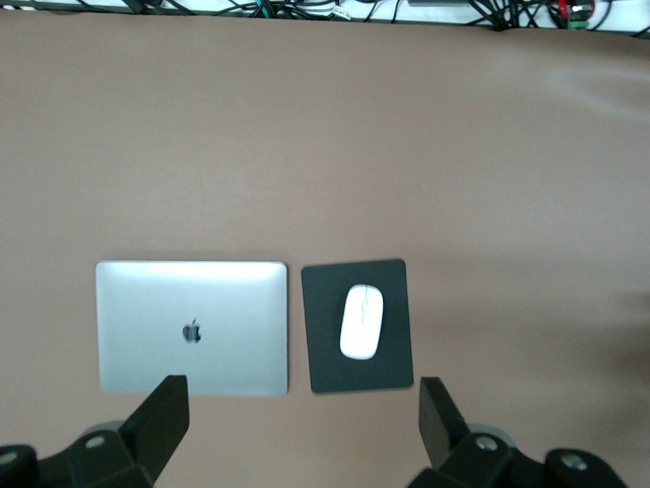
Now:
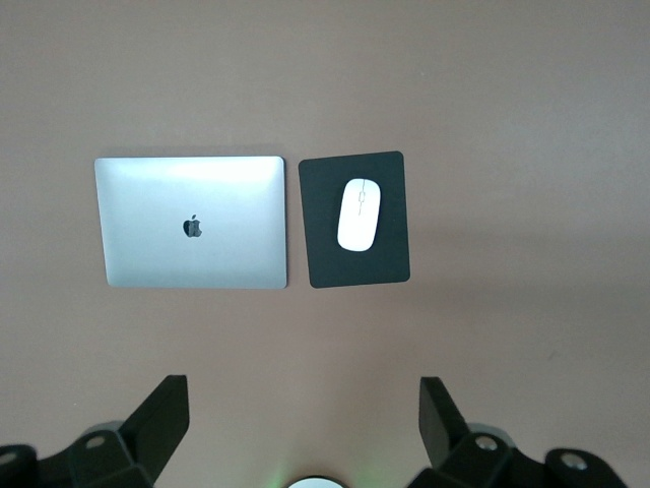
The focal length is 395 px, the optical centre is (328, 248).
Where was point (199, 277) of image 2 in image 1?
[197, 382]
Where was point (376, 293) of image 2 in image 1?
[379, 400]
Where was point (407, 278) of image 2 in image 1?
[411, 383]
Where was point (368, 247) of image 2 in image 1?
[371, 355]
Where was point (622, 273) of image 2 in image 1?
[629, 381]
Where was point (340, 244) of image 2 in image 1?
[343, 351]
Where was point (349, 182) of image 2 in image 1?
[352, 289]
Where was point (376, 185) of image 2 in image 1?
[379, 292]
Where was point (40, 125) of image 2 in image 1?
[44, 229]
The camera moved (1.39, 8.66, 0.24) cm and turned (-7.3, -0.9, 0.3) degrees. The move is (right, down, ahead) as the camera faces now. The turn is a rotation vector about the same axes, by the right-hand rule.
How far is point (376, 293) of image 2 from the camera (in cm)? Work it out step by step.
In image 1: (379, 400)
Lens distortion: small
Without the rotation = (379, 400) rotated by (7.3, 0.9, -0.3) degrees = (384, 345)
Shift in y = 345 - 293 = 52 px
Pixels from centre = 345 - 248 = 97 px
Depth = (focal length * move down - pixels from centre * move ahead) / shift = (395 * 8.66 - 97 * 0.24) / 52 = (3420.7 - 23.28) / 52 = 3397.42 / 52 = 65.3 cm
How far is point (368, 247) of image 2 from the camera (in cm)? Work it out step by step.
In image 1: (371, 355)
Lens distortion: small
Without the rotation = (371, 355) rotated by (7.3, 0.9, -0.3) degrees = (377, 302)
Shift in y = 302 - 247 = 55 px
Pixels from centre = 302 - 248 = 54 px
Depth = (focal length * move down - pixels from centre * move ahead) / shift = (395 * 8.66 - 54 * 0.24) / 55 = (3420.7 - 12.96) / 55 = 3407.74 / 55 = 62.0 cm
